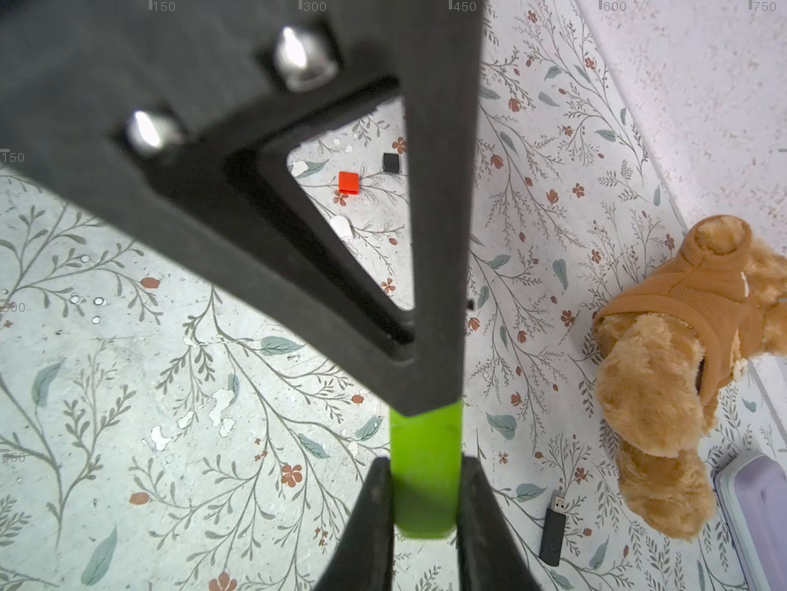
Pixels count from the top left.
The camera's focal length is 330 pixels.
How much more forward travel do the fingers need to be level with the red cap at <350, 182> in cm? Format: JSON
{"result_cm": 23.8}
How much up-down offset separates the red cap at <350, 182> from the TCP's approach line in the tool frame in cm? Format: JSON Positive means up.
{"up_cm": 3.6}
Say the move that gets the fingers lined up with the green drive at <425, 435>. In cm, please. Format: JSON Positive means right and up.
{"right_cm": -0.1, "up_cm": 2.0}
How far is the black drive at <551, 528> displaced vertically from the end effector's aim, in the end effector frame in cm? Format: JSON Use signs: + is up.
{"up_cm": -22.1}
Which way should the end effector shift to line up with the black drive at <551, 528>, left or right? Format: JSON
{"result": "right"}
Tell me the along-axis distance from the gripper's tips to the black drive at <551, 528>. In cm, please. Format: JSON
{"result_cm": 11.3}
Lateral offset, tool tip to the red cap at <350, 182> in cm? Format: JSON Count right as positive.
{"right_cm": -7.0}
